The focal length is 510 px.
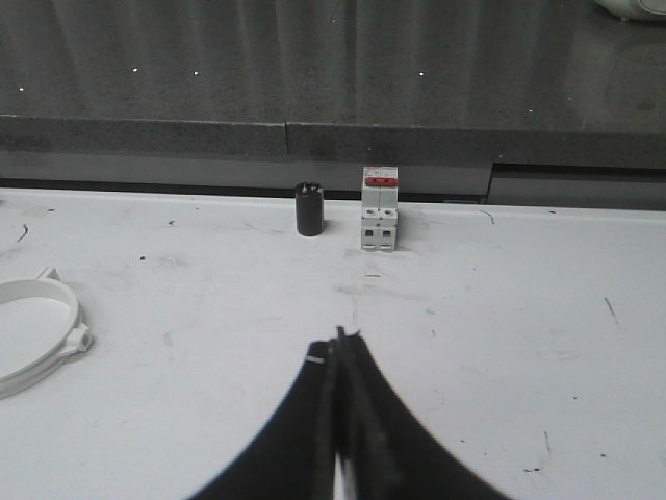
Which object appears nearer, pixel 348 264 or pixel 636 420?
pixel 636 420

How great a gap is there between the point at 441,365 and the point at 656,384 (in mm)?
157

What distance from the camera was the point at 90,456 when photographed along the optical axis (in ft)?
1.138

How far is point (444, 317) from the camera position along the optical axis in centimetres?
44.6

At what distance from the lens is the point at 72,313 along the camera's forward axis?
43.1cm

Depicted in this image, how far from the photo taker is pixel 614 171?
1.816 feet

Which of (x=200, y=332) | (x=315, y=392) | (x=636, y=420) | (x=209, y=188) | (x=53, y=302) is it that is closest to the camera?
(x=315, y=392)

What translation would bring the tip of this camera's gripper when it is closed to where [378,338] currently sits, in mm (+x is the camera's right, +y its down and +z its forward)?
(38, 51, 311)

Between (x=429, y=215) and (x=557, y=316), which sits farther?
(x=429, y=215)

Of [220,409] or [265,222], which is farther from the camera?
[265,222]

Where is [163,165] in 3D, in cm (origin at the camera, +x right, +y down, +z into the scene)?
(-19.4, -8.5, 60.2)

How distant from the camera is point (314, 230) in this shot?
54.0 cm

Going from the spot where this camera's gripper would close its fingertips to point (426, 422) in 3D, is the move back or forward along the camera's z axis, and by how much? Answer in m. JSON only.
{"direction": "forward", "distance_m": 0.247}

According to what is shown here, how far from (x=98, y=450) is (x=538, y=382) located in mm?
319

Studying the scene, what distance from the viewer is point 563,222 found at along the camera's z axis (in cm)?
55.7

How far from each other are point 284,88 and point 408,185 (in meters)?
0.194

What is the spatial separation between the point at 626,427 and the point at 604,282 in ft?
0.513

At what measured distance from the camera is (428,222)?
56.2 centimetres

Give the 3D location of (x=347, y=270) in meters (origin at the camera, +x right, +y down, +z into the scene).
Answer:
(0.017, 0.031, 0.499)

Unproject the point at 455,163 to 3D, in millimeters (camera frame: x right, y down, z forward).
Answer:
(140, -83, 571)

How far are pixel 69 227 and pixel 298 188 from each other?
25.9 centimetres

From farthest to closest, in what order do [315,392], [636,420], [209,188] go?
1. [209,188]
2. [636,420]
3. [315,392]

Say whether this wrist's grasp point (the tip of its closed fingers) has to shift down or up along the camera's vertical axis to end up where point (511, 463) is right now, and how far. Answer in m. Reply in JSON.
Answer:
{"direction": "down", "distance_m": 0.115}

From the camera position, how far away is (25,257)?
1.723 feet

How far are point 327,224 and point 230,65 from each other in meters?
0.290

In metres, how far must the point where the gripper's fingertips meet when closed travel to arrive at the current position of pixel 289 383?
0.289

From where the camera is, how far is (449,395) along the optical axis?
0.381 m
